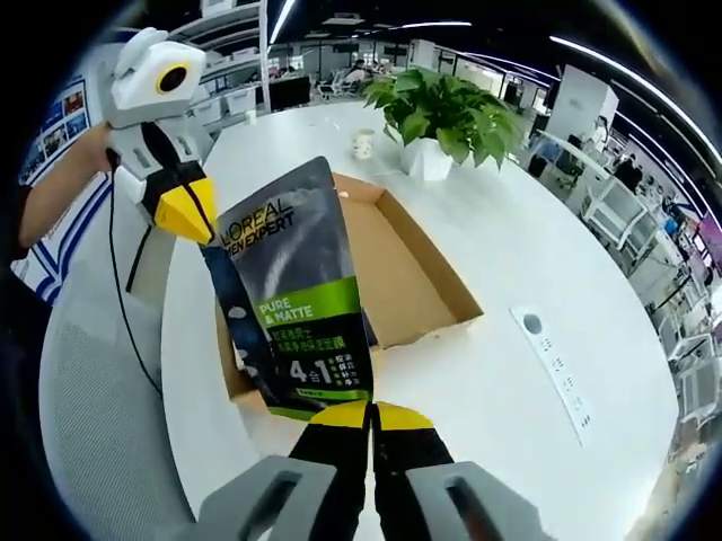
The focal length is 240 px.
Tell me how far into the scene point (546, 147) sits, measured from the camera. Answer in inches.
100.1 in
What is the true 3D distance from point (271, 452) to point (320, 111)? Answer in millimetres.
1486 mm
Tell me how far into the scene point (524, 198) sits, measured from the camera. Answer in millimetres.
585 mm
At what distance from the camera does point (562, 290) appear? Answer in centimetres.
38.6 cm
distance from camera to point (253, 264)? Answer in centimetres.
13.1 cm
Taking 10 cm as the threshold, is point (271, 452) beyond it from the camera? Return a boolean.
true
